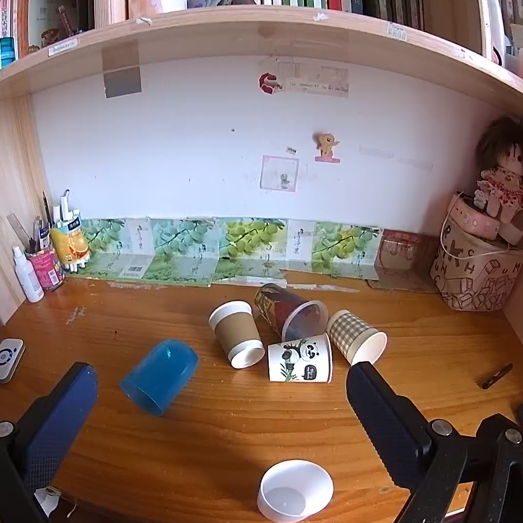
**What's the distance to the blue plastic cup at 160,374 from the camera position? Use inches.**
The camera is 14.4 inches from the blue plastic cup at 160,374.

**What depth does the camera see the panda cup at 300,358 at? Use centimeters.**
I'd say 37.1 centimeters.

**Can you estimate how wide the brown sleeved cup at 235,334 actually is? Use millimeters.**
Somewhere near 57 millimeters.

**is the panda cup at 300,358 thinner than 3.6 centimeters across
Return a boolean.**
false

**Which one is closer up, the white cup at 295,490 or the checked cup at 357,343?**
That's the white cup.

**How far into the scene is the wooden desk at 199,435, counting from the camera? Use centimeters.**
It's 34.4 centimeters away.

